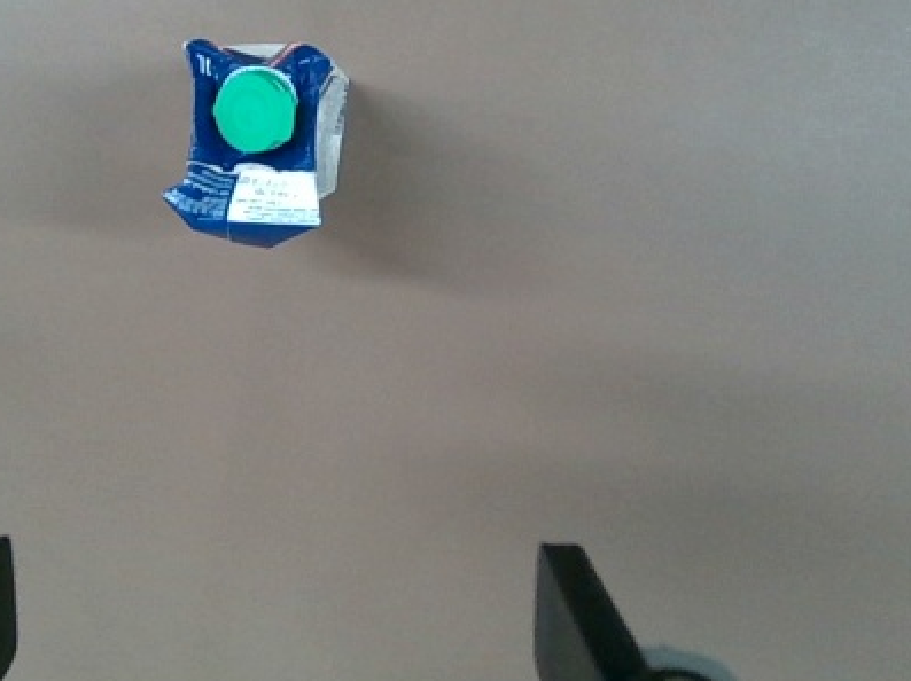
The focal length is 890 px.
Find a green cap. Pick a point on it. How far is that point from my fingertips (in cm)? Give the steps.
Where the fingertips would meet: pixel (284, 565), depth ≈ 16.4 cm
Green cap: pixel (258, 95), depth ≈ 34.0 cm
Forward = object depth - fingertip depth = 34.0 - 16.4 = 17.6 cm
Right of the fingertips ≈ -2.2 cm
Down from the fingertips ≈ -11.6 cm
Straight-line distance = sqrt(forward^2 + right^2 + down^2) = sqrt(17.6^2 + (-2.2)^2 + (-11.6)^2) = 21.2 cm
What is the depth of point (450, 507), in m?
0.57
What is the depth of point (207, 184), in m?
0.35
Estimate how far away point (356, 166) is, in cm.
53.9
